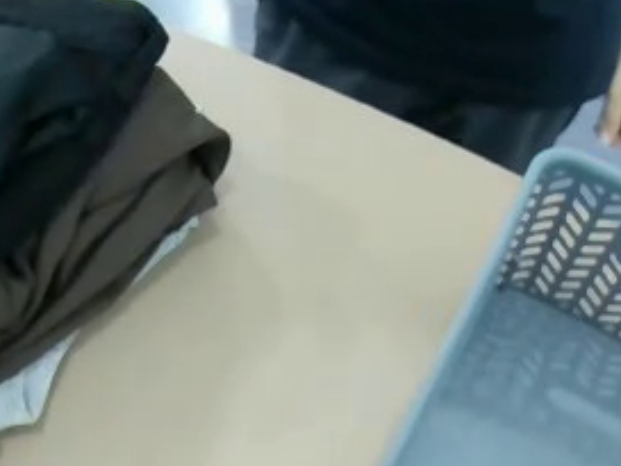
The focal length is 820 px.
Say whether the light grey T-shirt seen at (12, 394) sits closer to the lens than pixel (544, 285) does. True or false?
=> True.
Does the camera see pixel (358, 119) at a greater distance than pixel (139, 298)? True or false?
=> True.
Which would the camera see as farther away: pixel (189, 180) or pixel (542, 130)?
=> Pixel (542, 130) is the more distant one.
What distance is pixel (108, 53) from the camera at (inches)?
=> The camera is 17.7 inches from pixel (108, 53).
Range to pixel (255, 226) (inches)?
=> I'd say 21.1 inches.
